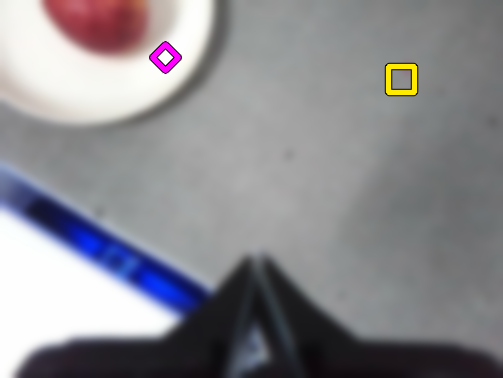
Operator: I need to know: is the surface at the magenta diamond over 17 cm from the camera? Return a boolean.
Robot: True
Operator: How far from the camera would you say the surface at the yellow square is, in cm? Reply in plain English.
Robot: That's 34.4 cm.
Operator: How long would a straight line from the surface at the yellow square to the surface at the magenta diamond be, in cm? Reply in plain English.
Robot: About 20.9 cm.
